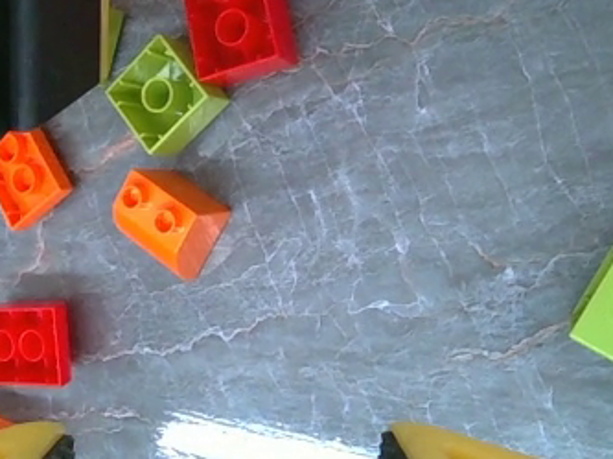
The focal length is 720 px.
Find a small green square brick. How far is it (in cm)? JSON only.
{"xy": [161, 96], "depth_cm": 26.8}
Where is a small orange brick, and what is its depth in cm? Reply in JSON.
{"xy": [21, 166], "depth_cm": 30.3}
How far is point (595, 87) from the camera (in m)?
0.219
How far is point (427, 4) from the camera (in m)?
0.241
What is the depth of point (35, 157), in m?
0.305
